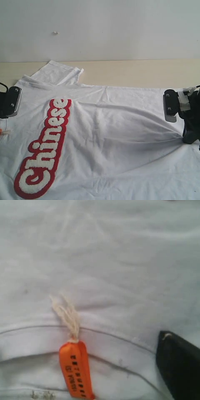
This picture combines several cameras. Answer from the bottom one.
In image terms, is the ribbed collar at <27, 339> left of the end effector? Answer in JSON.
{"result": true}
